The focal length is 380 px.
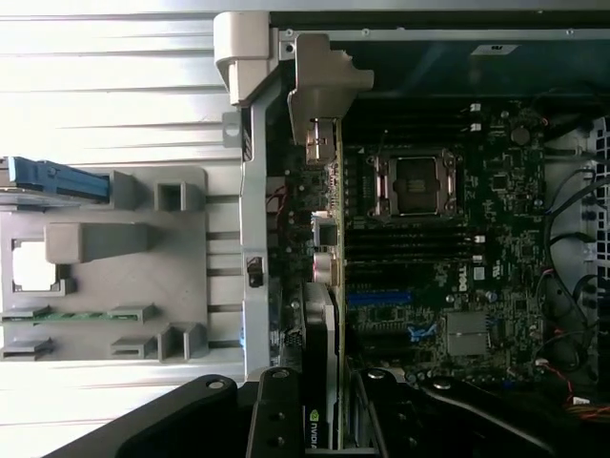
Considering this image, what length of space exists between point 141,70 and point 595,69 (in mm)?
436

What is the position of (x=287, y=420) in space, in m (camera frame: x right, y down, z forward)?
(-0.004, 0.041, 0.082)

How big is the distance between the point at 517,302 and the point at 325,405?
350mm

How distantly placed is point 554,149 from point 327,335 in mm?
407

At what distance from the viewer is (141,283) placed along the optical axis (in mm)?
404

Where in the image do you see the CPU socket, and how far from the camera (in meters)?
[416,181], 0.393 meters

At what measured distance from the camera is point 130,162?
16.02 inches

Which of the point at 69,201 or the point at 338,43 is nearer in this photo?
the point at 338,43

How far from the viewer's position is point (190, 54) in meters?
0.405

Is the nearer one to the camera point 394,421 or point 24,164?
point 394,421

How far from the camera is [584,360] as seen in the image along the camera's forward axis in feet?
1.271

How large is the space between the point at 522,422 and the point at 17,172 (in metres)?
0.298

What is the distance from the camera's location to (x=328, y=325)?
134 mm

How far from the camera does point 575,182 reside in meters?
0.411

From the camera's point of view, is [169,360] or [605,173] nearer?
[169,360]

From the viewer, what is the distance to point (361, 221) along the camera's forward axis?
39.5 centimetres

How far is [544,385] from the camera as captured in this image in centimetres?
39.8

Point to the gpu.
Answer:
(329, 304)

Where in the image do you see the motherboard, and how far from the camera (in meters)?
[448,286], 0.400 meters

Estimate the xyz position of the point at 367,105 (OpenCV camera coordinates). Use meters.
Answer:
(0.066, -0.133, 0.391)
